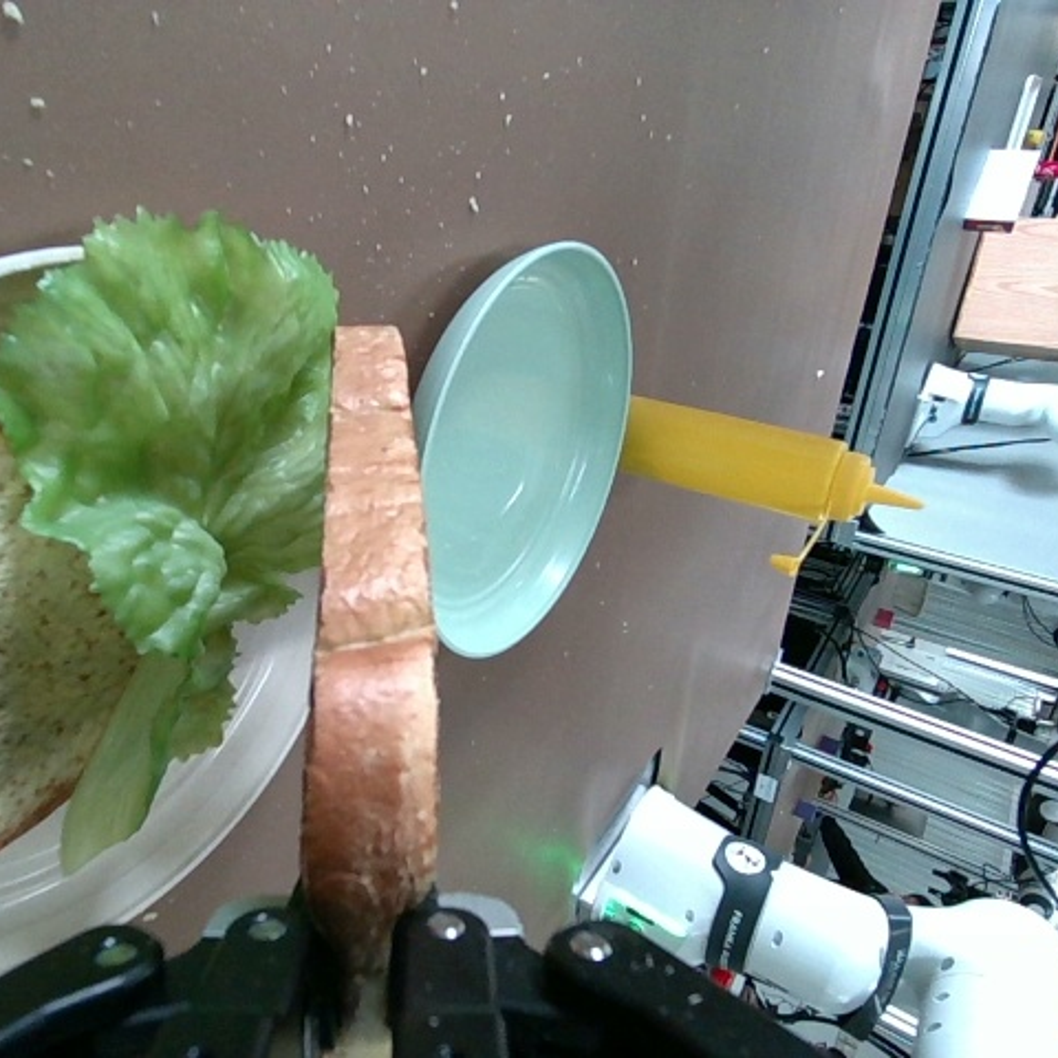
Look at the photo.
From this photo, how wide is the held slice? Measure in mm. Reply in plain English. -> About 18 mm, judging by the image.
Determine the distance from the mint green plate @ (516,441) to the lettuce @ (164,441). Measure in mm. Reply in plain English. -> Roughly 263 mm in a straight line.
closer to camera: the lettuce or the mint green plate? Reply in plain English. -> I'd say the lettuce.
